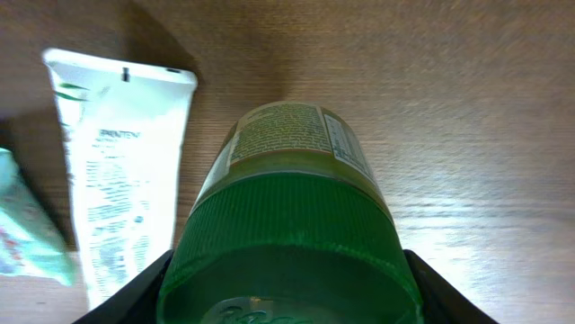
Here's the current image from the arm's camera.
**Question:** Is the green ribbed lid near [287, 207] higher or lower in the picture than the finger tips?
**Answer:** higher

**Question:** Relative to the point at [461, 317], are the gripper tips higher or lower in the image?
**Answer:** higher

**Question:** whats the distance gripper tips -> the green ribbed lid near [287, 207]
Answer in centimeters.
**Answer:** approx 3.7 cm

